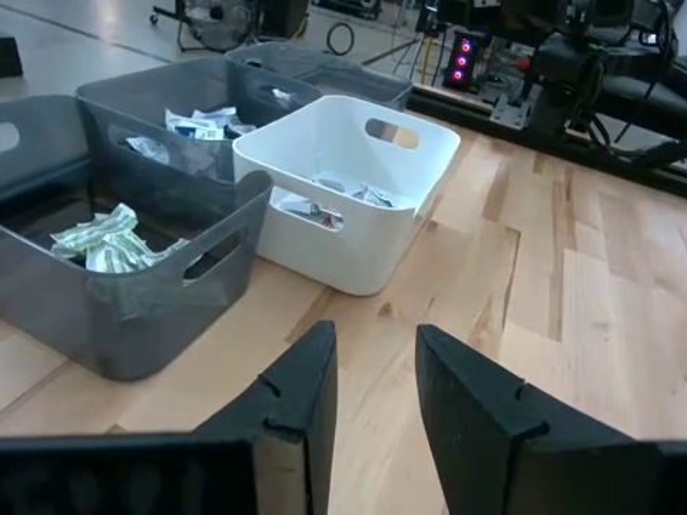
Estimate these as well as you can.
Need to know the nearer one: pixel (271, 149) or pixel (558, 233).
pixel (271, 149)
Compare pixel (334, 89) with pixel (90, 308): which one is closer to the camera?
pixel (90, 308)
the camera and pixel (405, 484) less than 100mm apart?
no
